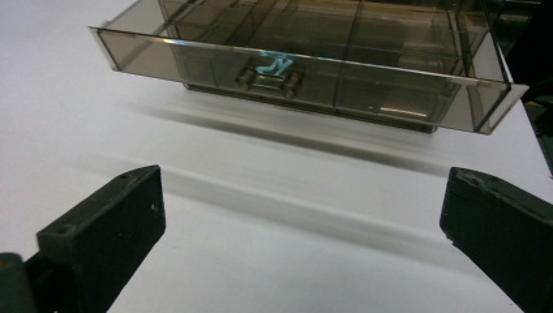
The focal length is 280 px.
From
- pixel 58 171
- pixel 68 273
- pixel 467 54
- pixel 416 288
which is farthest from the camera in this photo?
pixel 58 171

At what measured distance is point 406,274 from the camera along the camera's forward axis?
0.164m

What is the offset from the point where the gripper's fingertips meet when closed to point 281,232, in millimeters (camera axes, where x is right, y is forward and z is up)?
(-6, 71, -43)

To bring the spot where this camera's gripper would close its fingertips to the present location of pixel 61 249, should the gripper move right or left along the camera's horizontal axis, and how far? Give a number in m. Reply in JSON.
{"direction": "left", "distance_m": 0.050}

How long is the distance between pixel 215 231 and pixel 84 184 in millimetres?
113

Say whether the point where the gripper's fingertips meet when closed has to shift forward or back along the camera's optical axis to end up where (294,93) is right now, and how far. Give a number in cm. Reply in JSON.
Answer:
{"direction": "forward", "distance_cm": 3.5}

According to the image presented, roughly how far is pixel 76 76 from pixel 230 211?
257 mm

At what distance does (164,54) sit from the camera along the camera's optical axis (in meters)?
0.164

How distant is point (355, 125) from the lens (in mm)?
246

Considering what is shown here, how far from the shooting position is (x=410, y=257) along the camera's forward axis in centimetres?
17.0

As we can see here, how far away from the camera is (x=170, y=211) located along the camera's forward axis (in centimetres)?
19.5

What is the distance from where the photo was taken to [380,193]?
20.0cm

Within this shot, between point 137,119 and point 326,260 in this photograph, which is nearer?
point 326,260

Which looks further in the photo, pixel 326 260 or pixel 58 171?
pixel 58 171

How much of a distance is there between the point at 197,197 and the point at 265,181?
5.0 centimetres

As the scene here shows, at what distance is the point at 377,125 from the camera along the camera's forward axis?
24.5 cm

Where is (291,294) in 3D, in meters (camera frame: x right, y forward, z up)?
(0.009, 0.159, -0.078)

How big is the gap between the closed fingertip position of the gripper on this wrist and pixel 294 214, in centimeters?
8.6

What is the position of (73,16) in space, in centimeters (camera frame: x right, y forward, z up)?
(-30.4, 42.2, 21.0)

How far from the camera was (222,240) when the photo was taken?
181 millimetres

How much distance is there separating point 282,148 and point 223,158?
0.157 feet

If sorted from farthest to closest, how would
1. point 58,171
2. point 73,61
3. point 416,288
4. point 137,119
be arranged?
point 73,61 → point 137,119 → point 58,171 → point 416,288

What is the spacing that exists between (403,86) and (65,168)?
248mm

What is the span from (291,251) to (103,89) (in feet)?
0.842

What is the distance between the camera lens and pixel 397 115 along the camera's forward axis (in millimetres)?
150

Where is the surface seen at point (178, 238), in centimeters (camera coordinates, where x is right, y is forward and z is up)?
(-6.3, 18.3, -5.3)

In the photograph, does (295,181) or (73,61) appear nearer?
(295,181)
